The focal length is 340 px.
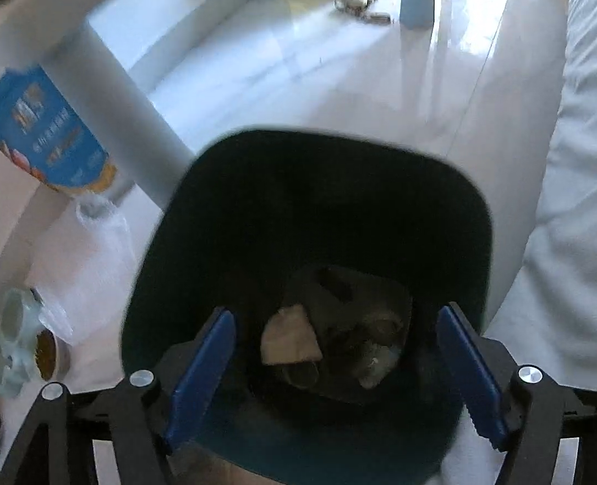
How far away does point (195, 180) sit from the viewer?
242 millimetres

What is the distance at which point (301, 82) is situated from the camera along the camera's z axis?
630 millimetres

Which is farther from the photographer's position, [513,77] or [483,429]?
[513,77]

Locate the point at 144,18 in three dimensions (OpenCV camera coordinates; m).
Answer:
(-0.385, -0.516, 0.613)

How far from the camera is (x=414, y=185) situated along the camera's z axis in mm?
227

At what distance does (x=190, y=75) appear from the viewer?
2.360 ft

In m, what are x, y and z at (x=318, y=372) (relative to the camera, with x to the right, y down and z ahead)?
(0.023, 0.173, 0.425)

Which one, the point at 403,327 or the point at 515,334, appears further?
the point at 403,327

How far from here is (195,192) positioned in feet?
0.802

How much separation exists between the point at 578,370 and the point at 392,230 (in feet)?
0.720

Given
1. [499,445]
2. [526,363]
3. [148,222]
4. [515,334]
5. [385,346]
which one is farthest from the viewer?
[148,222]

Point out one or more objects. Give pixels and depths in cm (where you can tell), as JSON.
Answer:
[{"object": "blue bag", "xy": [45, 133]}, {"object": "dark teal bin", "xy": [281, 221], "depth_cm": 34.7}, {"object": "tan scrap", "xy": [292, 337], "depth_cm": 41.8}, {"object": "pet bowl", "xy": [23, 348]}]

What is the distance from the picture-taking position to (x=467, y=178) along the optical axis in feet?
0.625

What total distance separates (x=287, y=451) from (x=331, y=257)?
28.4cm

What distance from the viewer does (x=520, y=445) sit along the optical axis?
0.048 metres

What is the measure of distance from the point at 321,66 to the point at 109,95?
1.777 feet

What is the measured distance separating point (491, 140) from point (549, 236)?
0.379 meters

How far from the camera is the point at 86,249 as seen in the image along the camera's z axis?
58.3 centimetres
